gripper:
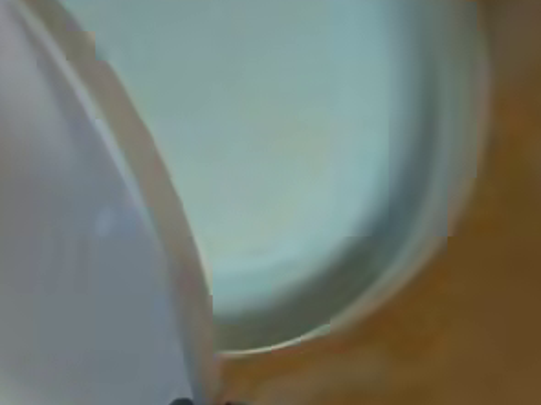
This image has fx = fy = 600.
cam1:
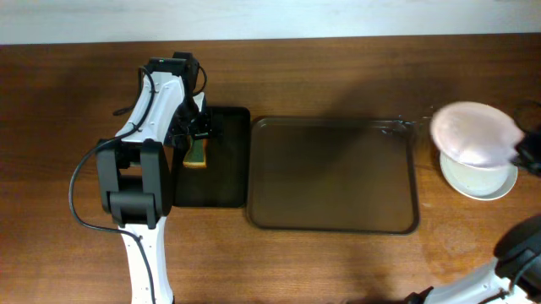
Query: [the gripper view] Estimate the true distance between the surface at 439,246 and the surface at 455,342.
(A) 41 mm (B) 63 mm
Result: (A) 41 mm
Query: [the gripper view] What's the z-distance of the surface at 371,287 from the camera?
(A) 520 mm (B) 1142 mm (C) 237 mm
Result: (C) 237 mm
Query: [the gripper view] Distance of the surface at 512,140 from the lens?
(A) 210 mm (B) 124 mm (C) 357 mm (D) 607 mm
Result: (A) 210 mm
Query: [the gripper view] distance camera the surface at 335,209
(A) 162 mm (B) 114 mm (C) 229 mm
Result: (C) 229 mm
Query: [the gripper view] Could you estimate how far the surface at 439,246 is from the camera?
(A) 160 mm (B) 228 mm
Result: (B) 228 mm
